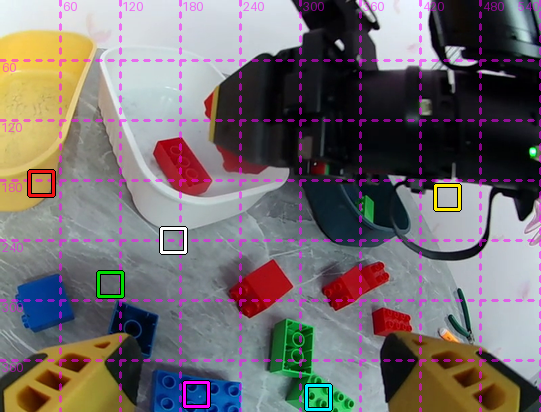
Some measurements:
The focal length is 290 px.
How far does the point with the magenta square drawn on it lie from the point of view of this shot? The camera's distance to the point with the magenta square drawn on it comes out to 6.3 inches.
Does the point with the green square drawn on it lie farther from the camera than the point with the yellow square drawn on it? No.
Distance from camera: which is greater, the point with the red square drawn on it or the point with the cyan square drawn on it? Of the two, the point with the red square drawn on it and the point with the cyan square drawn on it, the farther is the point with the cyan square drawn on it.
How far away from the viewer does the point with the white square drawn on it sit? The point with the white square drawn on it appears at a camera distance of 9.7 inches.
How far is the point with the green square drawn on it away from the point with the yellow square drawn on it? The point with the yellow square drawn on it lies at a distance from the point with the green square drawn on it of about 30.3 inches.
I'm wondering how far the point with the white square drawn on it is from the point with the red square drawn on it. The Euclidean distance from the point with the red square drawn on it to the point with the white square drawn on it measures 5.1 inches.
